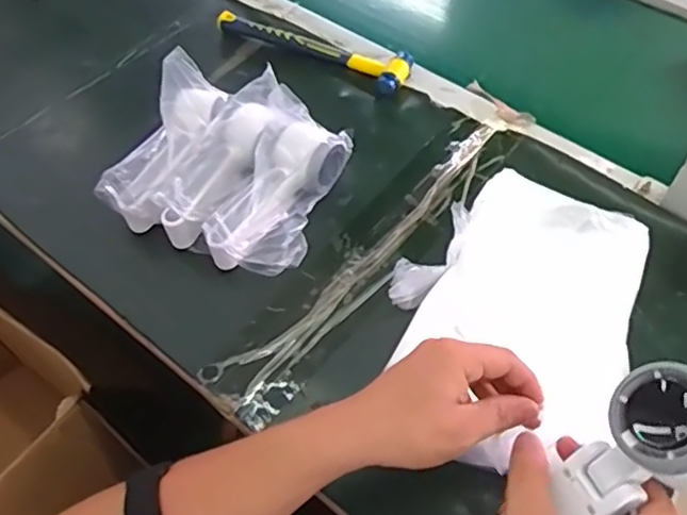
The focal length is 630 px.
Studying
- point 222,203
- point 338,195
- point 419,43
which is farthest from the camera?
point 419,43

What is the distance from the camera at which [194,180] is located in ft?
1.900

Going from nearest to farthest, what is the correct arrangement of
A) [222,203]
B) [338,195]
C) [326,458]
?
[326,458] < [222,203] < [338,195]

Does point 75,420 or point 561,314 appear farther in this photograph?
point 75,420

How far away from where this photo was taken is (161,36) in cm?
78.7

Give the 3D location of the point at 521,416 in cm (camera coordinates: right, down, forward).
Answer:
(11.1, 9.9, 39.6)

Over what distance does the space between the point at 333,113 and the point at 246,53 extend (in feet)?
0.449

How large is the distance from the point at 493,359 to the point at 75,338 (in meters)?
1.374

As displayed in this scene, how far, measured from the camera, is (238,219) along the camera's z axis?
56.4cm

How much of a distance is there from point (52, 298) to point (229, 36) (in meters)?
0.979

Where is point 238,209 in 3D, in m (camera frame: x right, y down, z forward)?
(-0.095, -0.044, 0.570)

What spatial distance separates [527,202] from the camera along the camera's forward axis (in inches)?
21.66

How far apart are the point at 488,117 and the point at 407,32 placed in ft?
6.466

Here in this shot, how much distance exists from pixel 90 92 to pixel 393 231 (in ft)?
1.292

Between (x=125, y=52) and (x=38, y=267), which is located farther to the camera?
(x=38, y=267)

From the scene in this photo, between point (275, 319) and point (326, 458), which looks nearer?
point (326, 458)

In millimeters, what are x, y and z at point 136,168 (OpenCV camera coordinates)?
(-195, -84, 599)

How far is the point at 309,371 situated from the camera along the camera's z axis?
52.5 cm

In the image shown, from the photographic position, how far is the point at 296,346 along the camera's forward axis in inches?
21.09

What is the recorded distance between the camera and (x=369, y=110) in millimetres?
727

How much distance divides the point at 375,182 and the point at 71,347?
3.829 ft

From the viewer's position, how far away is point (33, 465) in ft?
2.622

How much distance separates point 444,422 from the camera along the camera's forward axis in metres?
0.373
